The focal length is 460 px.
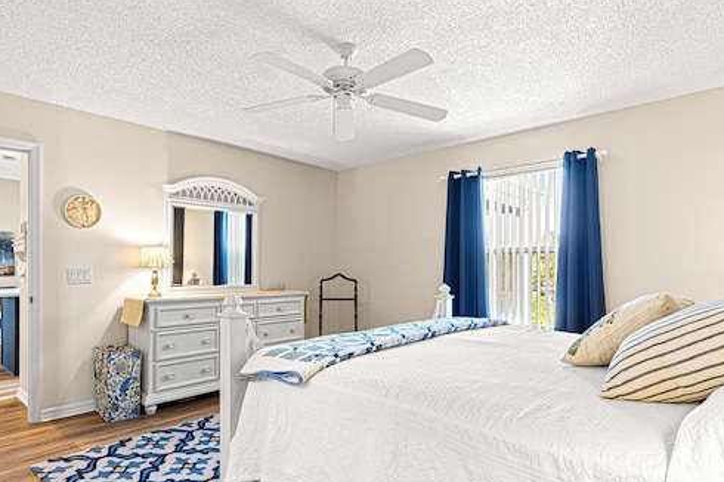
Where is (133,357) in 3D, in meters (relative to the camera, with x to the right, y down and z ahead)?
(-1.76, 0.89, 3.36)

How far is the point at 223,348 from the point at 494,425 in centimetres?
127

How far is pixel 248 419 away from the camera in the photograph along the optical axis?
1.89 metres

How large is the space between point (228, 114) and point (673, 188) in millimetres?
3298

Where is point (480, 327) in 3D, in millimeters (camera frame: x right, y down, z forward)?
(745, 552, 2945)

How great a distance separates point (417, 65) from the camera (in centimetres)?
208

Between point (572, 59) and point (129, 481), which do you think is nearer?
point (129, 481)

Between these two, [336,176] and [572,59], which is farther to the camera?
[336,176]

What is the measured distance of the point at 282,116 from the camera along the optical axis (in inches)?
146

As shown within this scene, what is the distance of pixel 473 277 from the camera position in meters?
4.33

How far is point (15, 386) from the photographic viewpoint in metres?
4.02

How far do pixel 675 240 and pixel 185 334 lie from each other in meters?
3.71

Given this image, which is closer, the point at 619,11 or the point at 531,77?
the point at 619,11

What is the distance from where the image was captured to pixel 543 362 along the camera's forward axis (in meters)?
1.94

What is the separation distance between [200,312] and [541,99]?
3097 millimetres

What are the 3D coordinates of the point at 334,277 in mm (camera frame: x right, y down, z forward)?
(-334, 431, 5356)

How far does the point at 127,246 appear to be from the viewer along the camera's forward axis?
3.74 metres

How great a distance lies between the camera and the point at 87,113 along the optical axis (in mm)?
3504

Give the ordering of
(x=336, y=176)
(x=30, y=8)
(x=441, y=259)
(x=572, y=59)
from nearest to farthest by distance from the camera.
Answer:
(x=30, y=8) → (x=572, y=59) → (x=441, y=259) → (x=336, y=176)

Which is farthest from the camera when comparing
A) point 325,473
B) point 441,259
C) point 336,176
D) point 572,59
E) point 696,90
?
point 336,176

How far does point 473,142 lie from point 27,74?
3.58 m

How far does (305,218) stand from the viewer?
524cm

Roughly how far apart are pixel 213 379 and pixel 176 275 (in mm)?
1000
